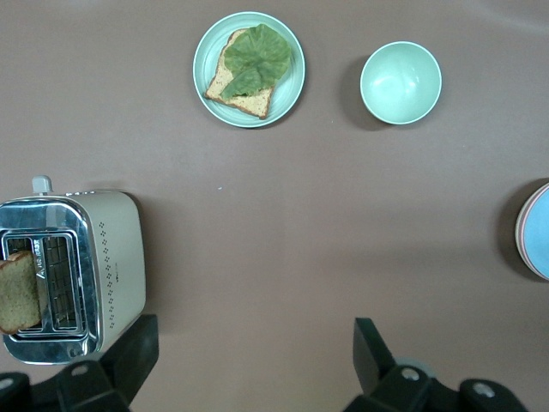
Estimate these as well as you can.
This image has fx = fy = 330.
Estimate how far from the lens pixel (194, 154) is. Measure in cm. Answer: 62.7 centimeters
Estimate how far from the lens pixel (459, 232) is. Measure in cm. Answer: 62.5 centimeters
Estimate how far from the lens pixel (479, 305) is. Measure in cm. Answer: 63.7 centimeters
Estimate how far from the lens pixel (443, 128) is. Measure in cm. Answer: 60.8 centimeters
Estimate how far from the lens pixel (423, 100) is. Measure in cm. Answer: 57.6 centimeters
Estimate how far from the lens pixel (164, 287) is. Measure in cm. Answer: 65.5 centimeters
